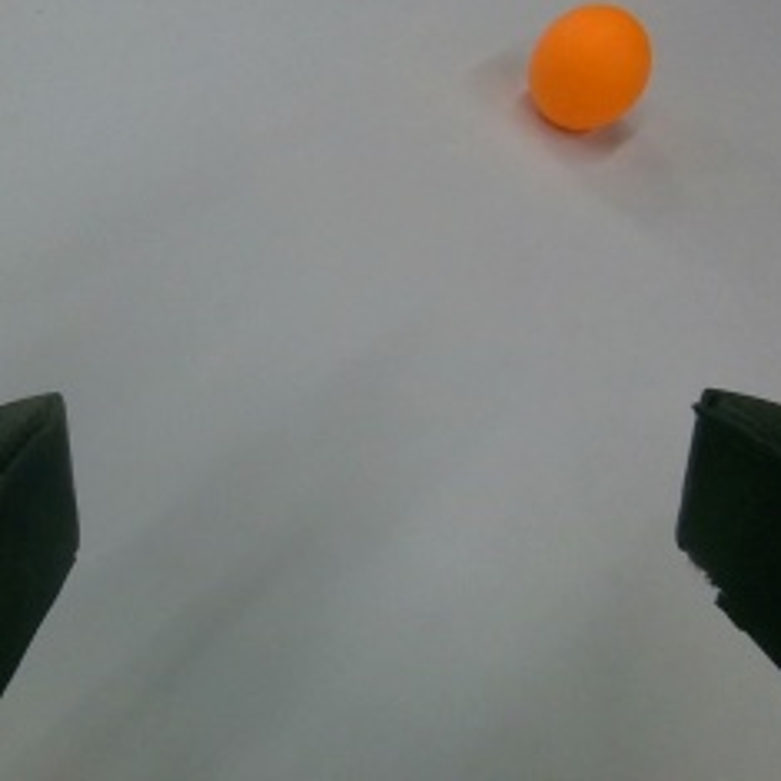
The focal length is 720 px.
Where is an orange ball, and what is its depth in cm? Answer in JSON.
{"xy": [593, 58], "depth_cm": 23.3}
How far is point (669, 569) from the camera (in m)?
0.18
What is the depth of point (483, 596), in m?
0.17
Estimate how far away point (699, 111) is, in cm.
27.7
